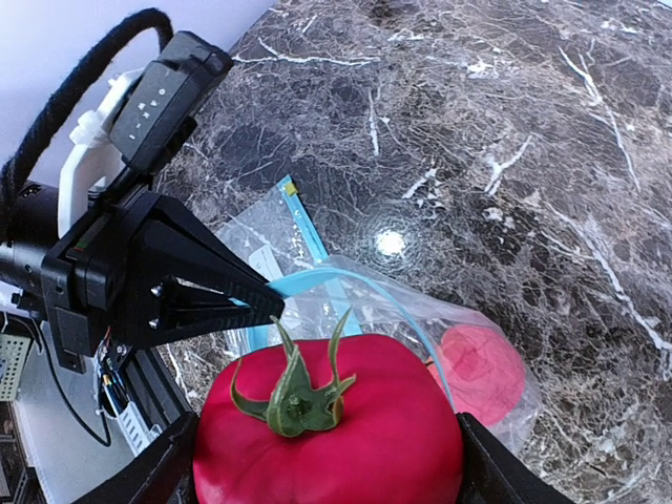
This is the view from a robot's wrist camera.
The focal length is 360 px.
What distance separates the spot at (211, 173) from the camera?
About 16.9 in from the camera.

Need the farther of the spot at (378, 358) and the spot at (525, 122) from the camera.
That would be the spot at (525, 122).

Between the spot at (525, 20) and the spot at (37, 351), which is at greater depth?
The spot at (37, 351) is further away.

